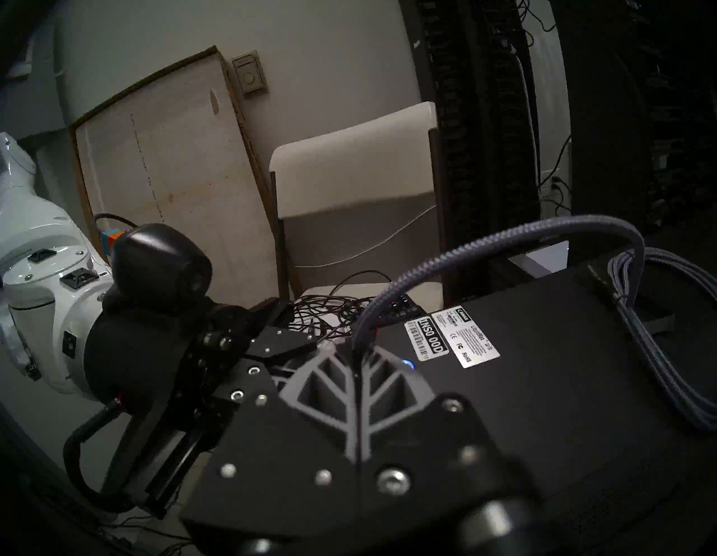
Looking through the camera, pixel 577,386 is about 15.4cm away.
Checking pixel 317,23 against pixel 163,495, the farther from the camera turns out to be pixel 317,23.
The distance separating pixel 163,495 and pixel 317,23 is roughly 111.2cm.
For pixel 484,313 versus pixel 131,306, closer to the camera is pixel 131,306.
